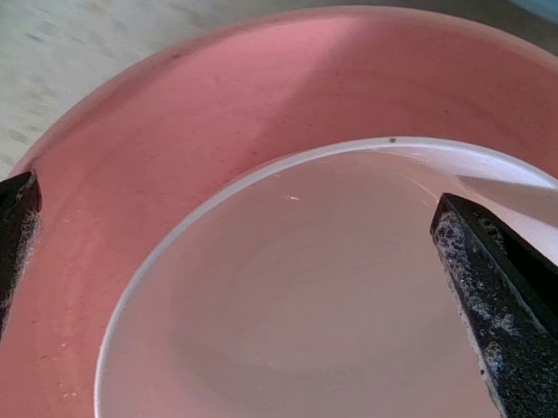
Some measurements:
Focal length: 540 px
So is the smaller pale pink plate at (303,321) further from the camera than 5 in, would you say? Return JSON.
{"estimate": true}
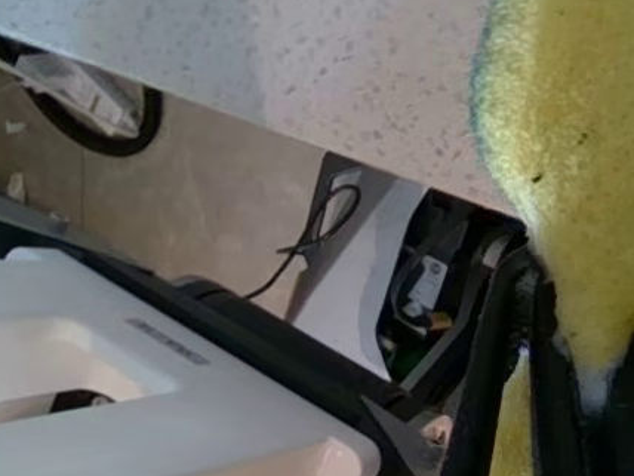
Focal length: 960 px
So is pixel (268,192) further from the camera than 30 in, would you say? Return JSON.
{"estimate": true}
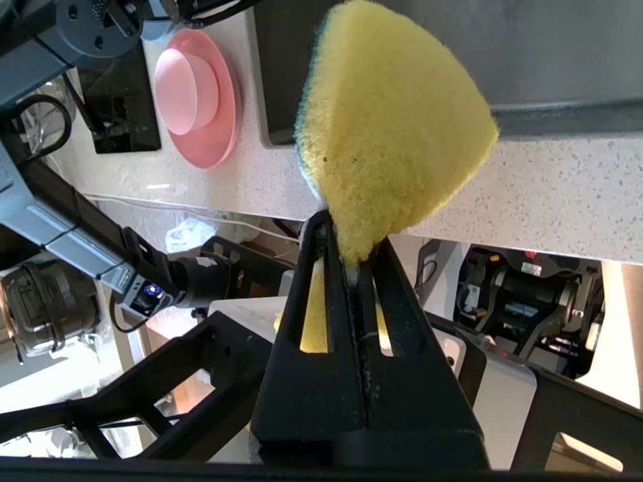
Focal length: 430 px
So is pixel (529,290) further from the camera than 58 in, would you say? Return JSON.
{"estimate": false}
